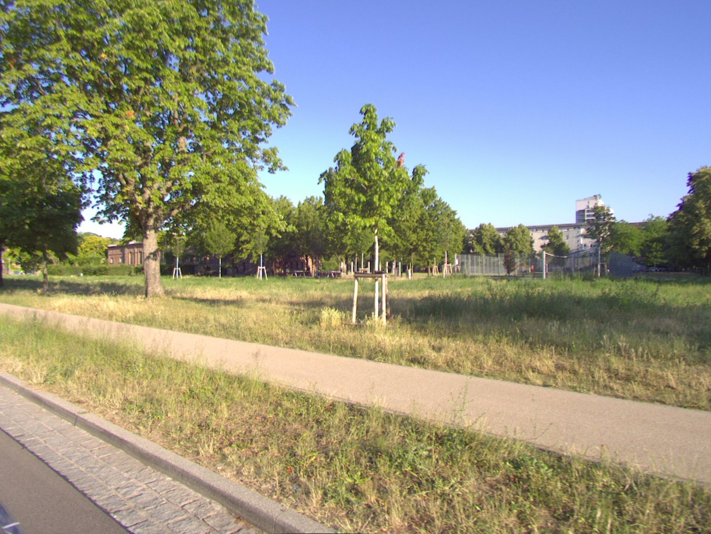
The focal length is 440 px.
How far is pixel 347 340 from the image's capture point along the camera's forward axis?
8258mm

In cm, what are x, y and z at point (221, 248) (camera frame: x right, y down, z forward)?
(-1334, -180, 4349)

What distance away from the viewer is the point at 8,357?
7.75 m

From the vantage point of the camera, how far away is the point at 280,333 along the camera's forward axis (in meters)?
9.44

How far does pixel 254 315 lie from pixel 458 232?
37.0m

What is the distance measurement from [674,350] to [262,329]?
24.1 ft

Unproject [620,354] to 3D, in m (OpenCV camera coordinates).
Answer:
(3.71, 1.19, 6.51)

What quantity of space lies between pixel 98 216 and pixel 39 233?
14.4 ft

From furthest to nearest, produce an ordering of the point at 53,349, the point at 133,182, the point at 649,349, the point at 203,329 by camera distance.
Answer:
the point at 133,182 > the point at 203,329 > the point at 53,349 > the point at 649,349

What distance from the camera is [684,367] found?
5824 mm

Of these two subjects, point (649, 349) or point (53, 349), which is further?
point (53, 349)

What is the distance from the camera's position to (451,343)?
7549 millimetres

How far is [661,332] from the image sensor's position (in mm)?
8787

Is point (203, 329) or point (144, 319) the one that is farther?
point (144, 319)

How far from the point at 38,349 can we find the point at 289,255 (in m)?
61.0

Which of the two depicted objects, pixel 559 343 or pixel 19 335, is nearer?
pixel 559 343

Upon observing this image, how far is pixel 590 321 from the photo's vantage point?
959 cm

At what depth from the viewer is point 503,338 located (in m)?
7.84

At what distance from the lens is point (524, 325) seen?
935 centimetres

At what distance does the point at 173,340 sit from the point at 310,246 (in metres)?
43.4

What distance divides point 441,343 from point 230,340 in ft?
14.1

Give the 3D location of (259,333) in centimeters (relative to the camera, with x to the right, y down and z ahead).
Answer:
(-197, 132, 898)

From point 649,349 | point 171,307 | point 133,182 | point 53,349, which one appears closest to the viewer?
point 649,349
